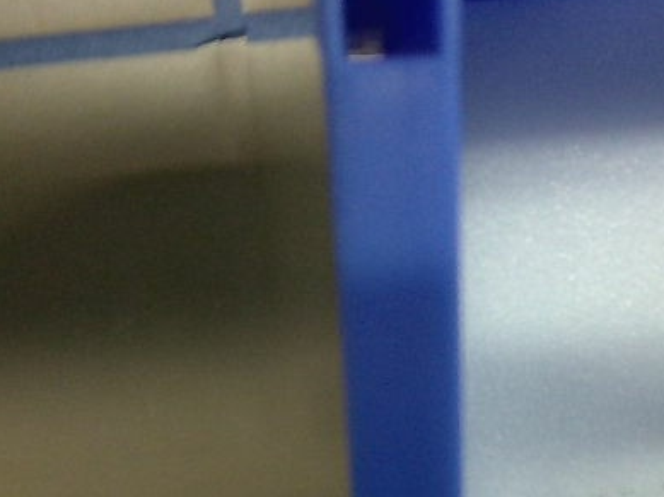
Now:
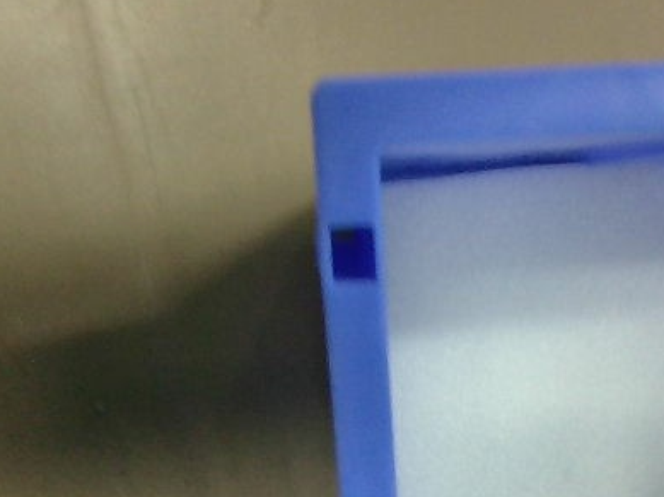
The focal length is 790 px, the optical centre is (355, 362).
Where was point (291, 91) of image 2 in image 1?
out of view
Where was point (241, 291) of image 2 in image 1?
out of view
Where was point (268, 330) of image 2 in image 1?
out of view
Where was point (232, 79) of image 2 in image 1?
out of view
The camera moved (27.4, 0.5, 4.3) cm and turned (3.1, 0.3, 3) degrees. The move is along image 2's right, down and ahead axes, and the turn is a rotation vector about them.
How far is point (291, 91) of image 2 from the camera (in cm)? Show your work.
In image 1: out of view, so can't triangulate
Estimated depth ≈ 25.5 cm
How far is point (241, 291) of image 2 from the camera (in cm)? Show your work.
In image 1: out of view, so can't triangulate
Estimated depth ≈ 26.8 cm
